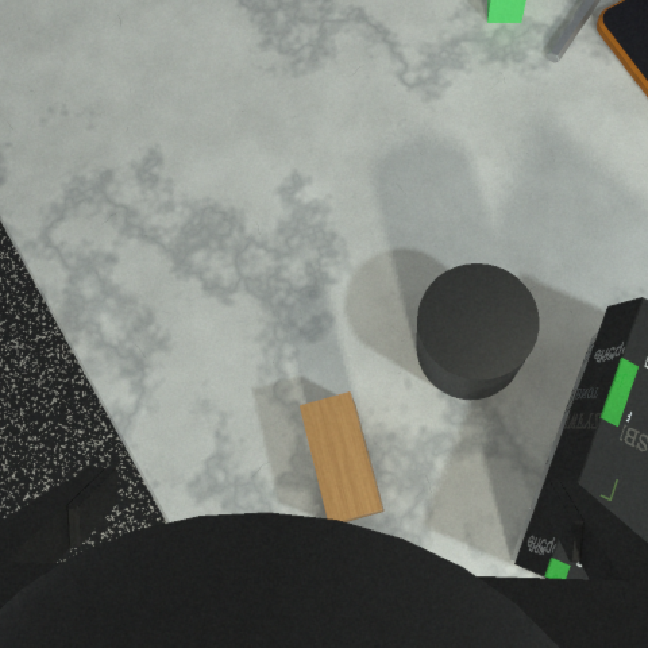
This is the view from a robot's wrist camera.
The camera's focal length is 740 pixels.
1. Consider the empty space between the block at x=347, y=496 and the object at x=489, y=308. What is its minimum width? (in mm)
39 mm
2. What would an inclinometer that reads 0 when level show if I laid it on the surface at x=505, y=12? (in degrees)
90°
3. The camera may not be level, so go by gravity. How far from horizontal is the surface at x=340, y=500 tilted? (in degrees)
0°
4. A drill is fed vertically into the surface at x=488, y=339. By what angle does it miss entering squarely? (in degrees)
0°
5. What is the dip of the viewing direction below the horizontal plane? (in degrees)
73°
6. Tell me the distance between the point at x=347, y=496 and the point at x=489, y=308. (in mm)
108 mm
